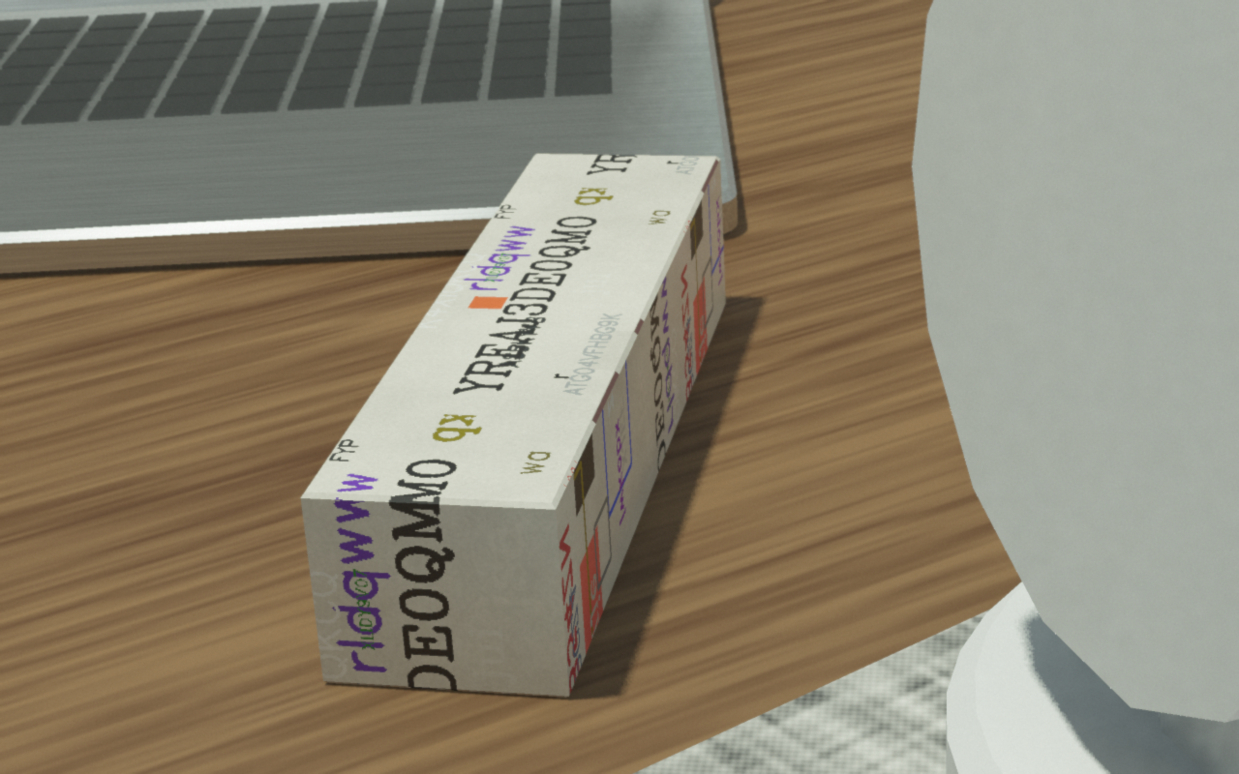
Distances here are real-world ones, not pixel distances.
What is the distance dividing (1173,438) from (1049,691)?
0.239 feet

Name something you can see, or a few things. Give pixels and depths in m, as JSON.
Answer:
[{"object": "box", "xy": [520, 432], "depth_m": 0.408}]

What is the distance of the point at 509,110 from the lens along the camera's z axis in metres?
0.657

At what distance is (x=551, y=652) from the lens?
395mm

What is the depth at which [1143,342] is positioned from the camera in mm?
268

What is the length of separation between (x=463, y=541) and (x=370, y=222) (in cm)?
21.1

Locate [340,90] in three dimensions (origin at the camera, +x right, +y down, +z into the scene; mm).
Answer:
(-81, -86, 679)

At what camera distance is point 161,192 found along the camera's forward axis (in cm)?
61.0

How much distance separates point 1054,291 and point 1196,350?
3.3 centimetres

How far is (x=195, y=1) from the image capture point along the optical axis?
782 mm

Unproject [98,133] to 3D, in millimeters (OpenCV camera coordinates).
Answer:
(-146, -71, 657)

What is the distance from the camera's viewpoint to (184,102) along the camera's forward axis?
677 millimetres

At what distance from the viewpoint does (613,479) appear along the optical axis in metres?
0.428

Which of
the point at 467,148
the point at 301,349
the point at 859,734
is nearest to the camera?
the point at 859,734

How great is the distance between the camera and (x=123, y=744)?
1.290 ft

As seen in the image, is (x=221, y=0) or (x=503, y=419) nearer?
(x=503, y=419)

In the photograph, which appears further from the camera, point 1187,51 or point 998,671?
point 998,671

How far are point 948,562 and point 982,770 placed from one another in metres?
0.123
